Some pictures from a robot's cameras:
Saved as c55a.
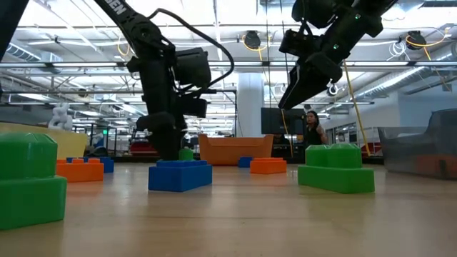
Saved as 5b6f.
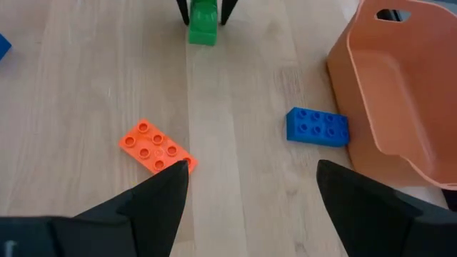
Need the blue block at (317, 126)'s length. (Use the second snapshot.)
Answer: 6.6 cm
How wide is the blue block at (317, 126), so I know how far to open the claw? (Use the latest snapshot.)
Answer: 3.5 cm
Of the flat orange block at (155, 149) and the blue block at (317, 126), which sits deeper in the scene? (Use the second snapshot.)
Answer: the blue block
